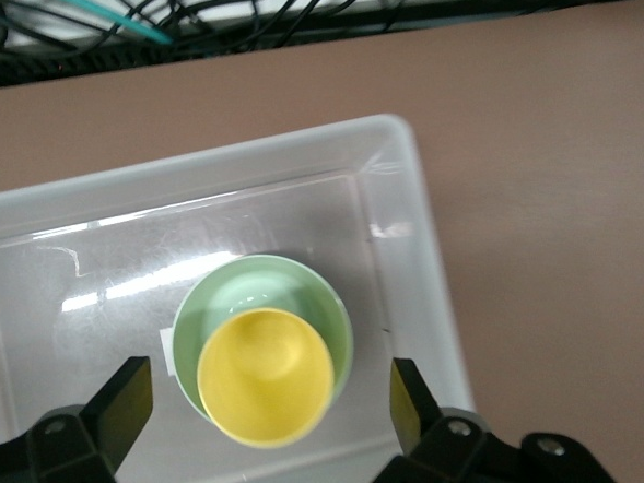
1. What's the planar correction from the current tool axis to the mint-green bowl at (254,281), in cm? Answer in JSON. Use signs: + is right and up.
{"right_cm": -2.2, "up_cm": 0.7}
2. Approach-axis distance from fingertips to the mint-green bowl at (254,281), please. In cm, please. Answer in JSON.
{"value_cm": 15.3}
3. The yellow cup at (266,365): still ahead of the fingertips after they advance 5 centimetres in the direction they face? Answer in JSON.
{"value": true}
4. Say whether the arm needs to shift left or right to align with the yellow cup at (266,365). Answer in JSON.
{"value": "left"}
